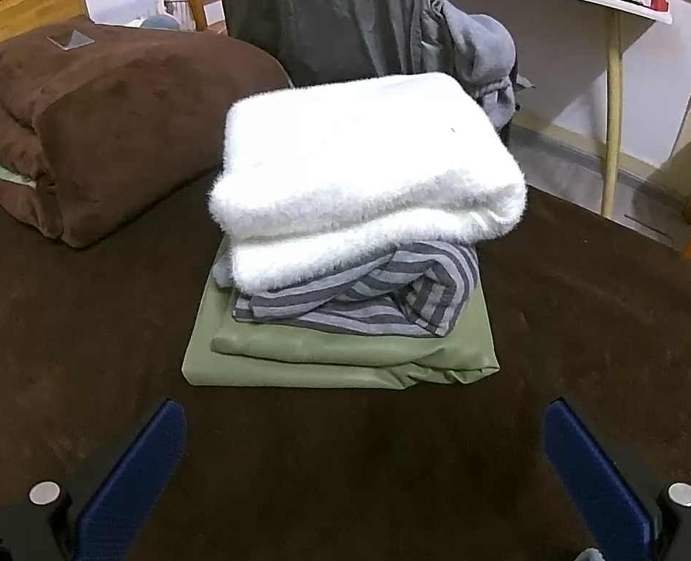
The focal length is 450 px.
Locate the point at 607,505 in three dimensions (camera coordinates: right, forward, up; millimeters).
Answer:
(52, 70, -45)

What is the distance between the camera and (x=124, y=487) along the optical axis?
0.077 meters

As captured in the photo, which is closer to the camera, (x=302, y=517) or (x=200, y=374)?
(x=302, y=517)

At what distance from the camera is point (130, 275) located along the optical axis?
0.531 meters

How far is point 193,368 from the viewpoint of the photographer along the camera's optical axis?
403mm

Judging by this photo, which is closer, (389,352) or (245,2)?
(389,352)

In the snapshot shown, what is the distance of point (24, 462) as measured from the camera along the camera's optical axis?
0.353 metres

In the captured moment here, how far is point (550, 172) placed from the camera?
143.1 cm

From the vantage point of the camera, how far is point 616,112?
3.147ft

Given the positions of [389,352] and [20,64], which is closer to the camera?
[389,352]

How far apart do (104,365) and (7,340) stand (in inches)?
7.18

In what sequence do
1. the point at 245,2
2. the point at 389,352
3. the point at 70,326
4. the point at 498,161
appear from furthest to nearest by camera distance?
1. the point at 245,2
2. the point at 70,326
3. the point at 389,352
4. the point at 498,161

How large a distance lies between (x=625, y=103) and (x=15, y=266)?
5.616 ft

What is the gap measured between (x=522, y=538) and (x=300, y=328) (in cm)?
25.8

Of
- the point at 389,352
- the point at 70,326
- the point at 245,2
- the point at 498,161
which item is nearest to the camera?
the point at 498,161

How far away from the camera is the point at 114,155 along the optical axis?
0.534 metres

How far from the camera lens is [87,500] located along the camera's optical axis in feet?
0.221

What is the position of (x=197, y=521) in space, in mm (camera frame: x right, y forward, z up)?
(-124, 319, -199)

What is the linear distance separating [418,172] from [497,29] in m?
0.364

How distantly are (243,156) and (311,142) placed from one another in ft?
0.208

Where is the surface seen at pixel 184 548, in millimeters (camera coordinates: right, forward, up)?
(-133, 303, -218)

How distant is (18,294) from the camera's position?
51.8 cm

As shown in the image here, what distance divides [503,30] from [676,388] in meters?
0.493
